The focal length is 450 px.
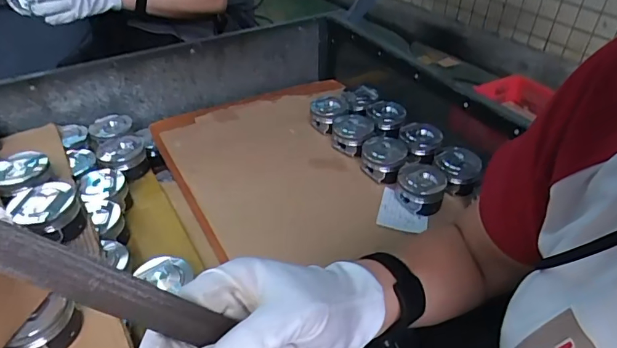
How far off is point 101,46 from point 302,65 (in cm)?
55.0

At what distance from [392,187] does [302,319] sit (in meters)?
0.619

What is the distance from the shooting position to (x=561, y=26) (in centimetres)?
224.4

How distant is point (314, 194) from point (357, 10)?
573 mm

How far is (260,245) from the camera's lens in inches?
28.86

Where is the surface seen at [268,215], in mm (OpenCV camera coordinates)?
(-68, 69, 757)

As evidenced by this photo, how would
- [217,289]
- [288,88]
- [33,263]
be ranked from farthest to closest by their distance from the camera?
[288,88]
[217,289]
[33,263]

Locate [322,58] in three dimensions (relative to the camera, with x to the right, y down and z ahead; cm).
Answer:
(3.7, -29.4, 113.9)

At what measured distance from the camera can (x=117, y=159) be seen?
804 millimetres

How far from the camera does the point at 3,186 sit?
0.651 meters

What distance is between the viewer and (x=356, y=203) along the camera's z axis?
0.796m

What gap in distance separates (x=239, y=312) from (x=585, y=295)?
0.188m

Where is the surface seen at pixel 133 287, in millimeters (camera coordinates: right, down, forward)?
(-79, 51, 203)

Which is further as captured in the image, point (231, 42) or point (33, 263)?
point (231, 42)

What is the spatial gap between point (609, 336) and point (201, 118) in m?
0.885

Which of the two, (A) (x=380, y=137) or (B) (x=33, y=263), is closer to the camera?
(B) (x=33, y=263)

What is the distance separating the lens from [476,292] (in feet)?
1.286

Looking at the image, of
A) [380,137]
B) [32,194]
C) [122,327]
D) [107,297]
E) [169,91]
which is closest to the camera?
[107,297]

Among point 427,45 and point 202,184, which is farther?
point 427,45

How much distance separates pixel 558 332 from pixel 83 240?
0.592m

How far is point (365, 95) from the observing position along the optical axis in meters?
0.986

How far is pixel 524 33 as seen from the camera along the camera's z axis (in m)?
2.302

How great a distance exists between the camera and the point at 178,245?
71.4 cm
